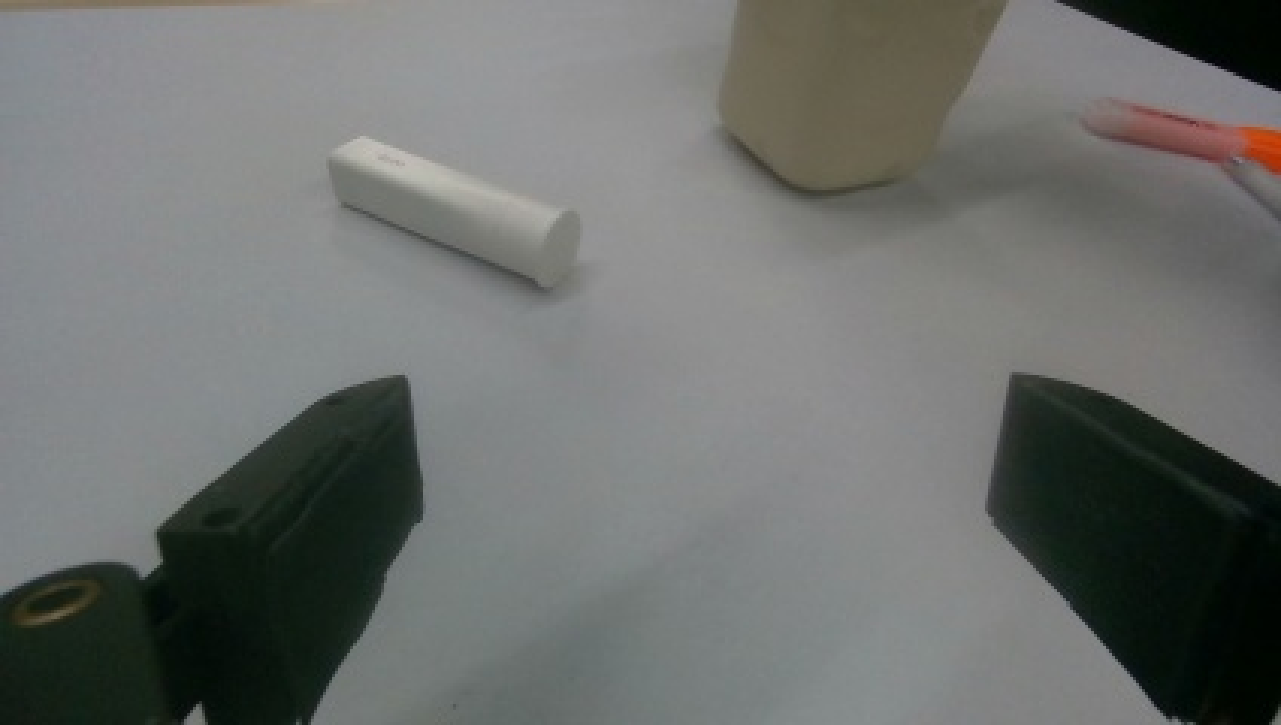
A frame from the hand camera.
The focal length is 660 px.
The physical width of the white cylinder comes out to 2.4 cm.
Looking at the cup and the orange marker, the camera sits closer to the cup.
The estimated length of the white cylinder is 9.1 cm.
